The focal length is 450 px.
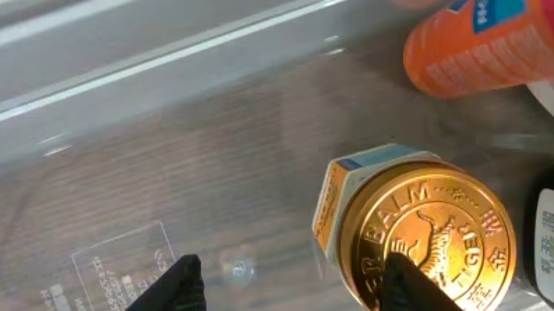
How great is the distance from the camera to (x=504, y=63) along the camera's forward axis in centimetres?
10.4

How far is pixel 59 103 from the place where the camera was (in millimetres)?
148

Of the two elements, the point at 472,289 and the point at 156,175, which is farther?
the point at 156,175

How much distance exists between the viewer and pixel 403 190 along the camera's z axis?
0.352ft

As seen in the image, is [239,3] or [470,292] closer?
[470,292]

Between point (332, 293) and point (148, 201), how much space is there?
7.0cm

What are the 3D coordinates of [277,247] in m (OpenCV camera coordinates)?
(0.000, 0.031, 0.157)

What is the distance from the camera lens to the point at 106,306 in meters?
0.154

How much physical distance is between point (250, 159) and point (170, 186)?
2.8 cm

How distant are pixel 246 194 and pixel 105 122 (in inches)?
2.05

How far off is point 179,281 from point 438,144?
0.357ft

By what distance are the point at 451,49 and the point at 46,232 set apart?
137 mm

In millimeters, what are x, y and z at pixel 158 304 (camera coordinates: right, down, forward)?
(-19, 24, 75)

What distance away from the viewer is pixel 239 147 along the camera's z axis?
0.154 m

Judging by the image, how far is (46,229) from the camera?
0.151m

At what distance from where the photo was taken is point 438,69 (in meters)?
0.132

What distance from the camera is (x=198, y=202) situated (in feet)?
0.505

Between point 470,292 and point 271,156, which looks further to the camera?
point 271,156

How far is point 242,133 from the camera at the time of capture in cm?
15.3

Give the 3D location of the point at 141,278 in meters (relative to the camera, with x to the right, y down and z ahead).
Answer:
(-0.044, 0.040, 0.154)
